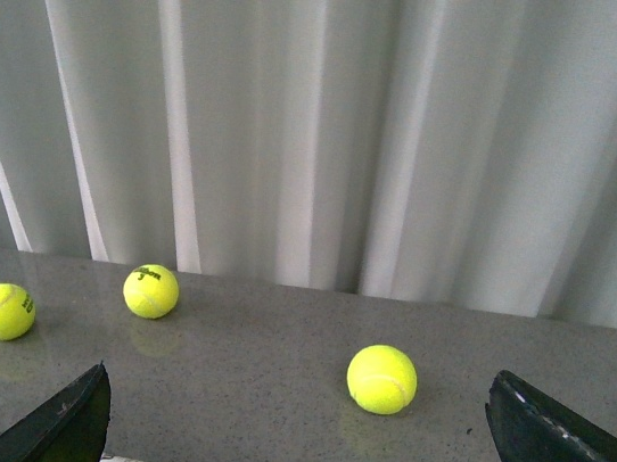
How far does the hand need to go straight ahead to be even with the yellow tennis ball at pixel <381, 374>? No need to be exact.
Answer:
Around 25 cm.
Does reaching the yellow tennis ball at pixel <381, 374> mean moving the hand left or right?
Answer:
Right.
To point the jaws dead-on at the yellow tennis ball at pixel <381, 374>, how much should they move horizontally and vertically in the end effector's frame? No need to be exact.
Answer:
Right by 11 cm, down by 22 cm.
